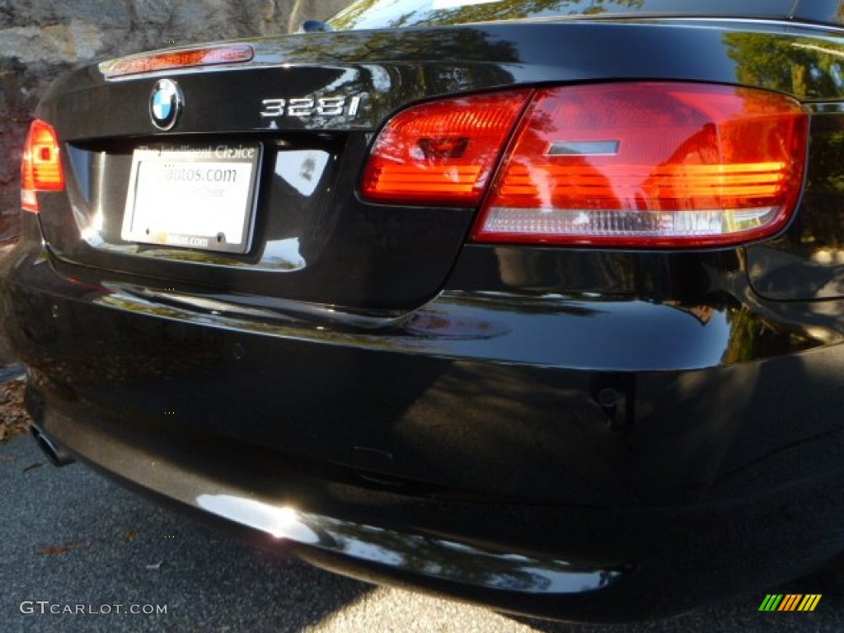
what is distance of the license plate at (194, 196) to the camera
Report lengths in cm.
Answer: 200.4 centimetres
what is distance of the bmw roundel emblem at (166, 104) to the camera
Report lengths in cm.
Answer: 198.9 centimetres
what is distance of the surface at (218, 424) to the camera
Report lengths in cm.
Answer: 193.1 centimetres
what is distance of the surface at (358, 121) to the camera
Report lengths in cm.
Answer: 179.4 centimetres
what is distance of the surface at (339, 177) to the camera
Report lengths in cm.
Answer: 182.0 centimetres
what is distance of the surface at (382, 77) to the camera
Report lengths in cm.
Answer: 178.6 centimetres
